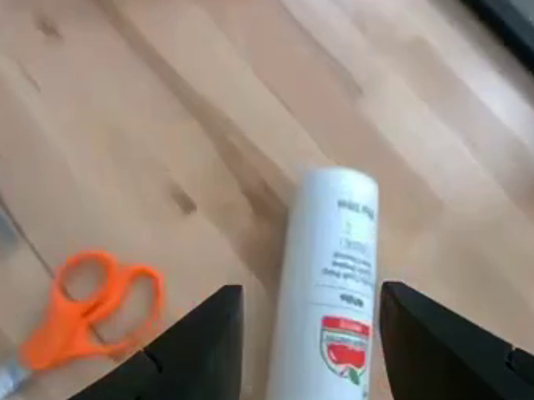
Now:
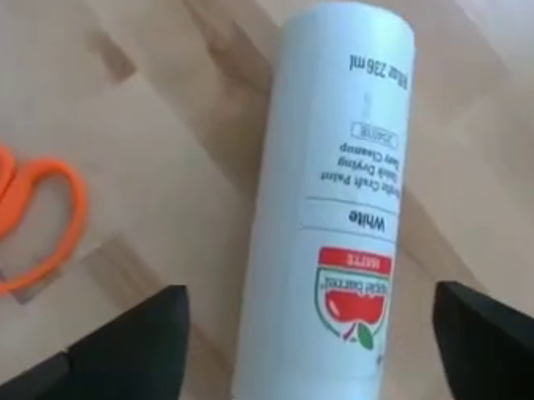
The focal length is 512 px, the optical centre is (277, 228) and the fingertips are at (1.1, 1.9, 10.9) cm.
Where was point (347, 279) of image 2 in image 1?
[340, 336]
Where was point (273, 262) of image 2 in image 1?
[292, 327]
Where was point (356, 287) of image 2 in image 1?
[347, 342]
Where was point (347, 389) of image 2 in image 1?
out of view
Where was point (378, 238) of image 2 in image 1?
[360, 312]
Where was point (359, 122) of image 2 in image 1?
[345, 239]
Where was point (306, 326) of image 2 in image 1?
[315, 366]
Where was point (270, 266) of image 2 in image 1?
[290, 330]
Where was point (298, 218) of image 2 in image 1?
[308, 297]
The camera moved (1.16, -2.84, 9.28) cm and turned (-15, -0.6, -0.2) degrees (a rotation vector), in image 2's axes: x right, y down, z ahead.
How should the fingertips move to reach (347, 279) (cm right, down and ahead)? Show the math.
In image 1: (340, 336)
Lens distortion: small
Without the rotation = (340, 336) rotated by (15, 0.6, 0.2) degrees = (344, 201)
Disparity in y = 201 − 279 = -78 px
Pixels from centre = 201 − 228 = -27 px
Depth = (focal length × move down − pixels from centre × move ahead) ÷ disparity = (512 × (-2.84) − (-27) × 9.28) ÷ (-78) = (-1454.08 − (-250.56)) ÷ (-78) = -1203.52 ÷ (-78) = 15.4 cm
Right of the camera = (x − centre x) × depth ÷ focal length = (347 − 277) × 15.4 ÷ 512 = 2.1 cm
Down from the camera = (y − centre y) × depth ÷ focal length = (279 − 228) × 15.4 ÷ 512 = 1.5 cm
Offset = (right, down, depth) − fingertips = (2.1, 1.5, 15.4) − (1.1, 1.9, 10.9) = (1.0, -0.4, 4.5) cm
Between the fingers? no
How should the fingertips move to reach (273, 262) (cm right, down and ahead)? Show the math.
In image 1: (292, 327)
Lens distortion: small
Without the rotation = (292, 327) rotated by (15, 0.6, 0.2) degrees = (297, 192)
Disparity in y = 192 − 262 = -70 px
Pixels from centre = 192 − 228 = -36 px
Depth = (focal length × move down − pixels from centre × move ahead) ÷ disparity = (512 × (-2.84) − (-36) × 9.28) ÷ (-70) = (-1454.08 − (-334.08)) ÷ (-70) = -1120 ÷ (-70) = 16.0 cm
Right of the camera = (x − centre x) × depth ÷ focal length = (273 − 277) × 16.0 ÷ 512 = -0.1 cm
Down from the camera = (y − centre y) × depth ÷ focal length = (262 − 228) × 16.0 ÷ 512 = 1.1 cm
Offset = (right, down, depth) − fingertips = (-0.1, 1.1, 16.0) − (1.1, 1.9, 10.9) = (-1.2, -0.8, 5.1) cm
Between the fingers? no
